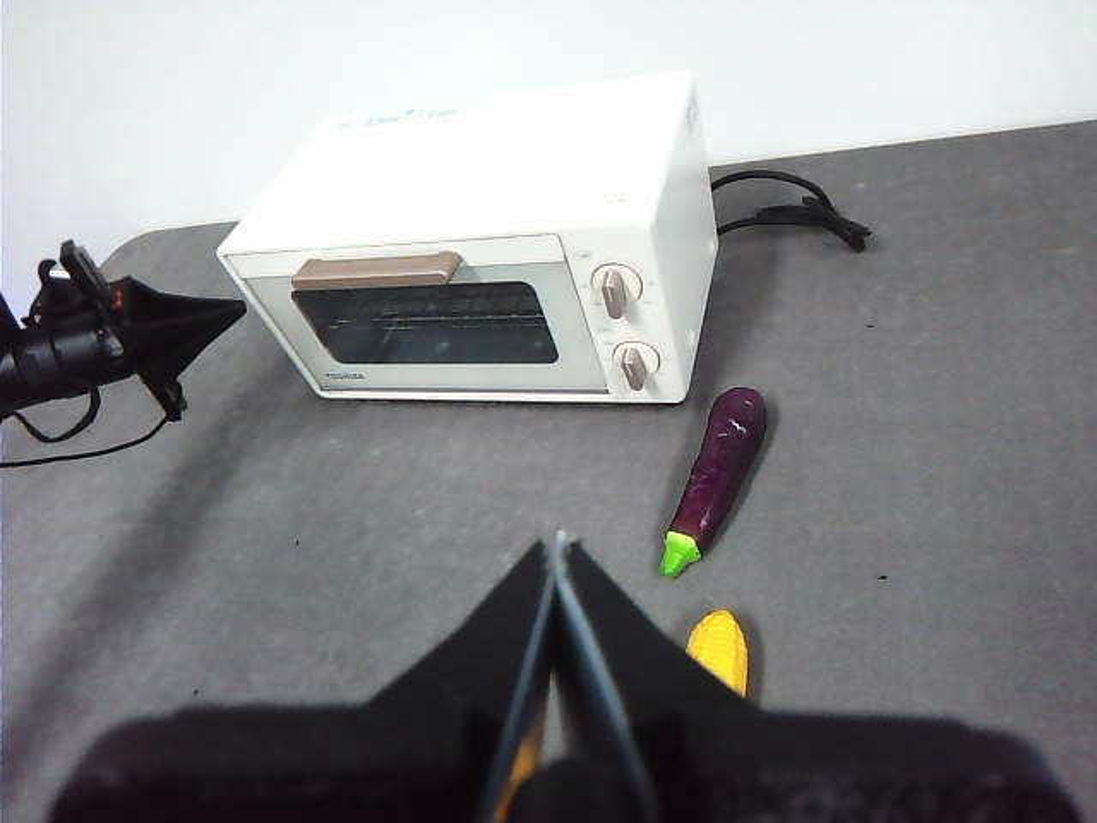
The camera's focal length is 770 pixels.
Question: Find the true width of the eggplant. Measure in centimetres.
Answer: 3.8

Question: Where along the depth axis is the eggplant, counting from the camera in centimetres?
Answer: 58.2

